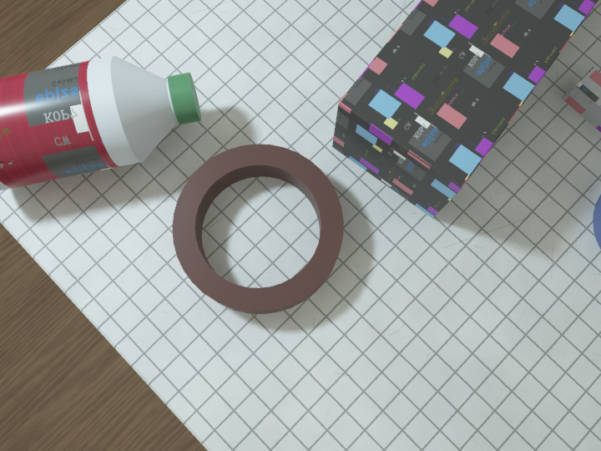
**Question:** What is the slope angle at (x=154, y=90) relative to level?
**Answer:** 36 deg

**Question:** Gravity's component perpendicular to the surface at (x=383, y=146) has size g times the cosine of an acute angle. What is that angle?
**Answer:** 90 deg

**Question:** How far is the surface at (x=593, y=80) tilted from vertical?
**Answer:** 90 deg

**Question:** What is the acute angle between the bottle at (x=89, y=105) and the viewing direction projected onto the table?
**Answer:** 79 deg

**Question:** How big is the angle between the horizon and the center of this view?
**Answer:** 77 deg

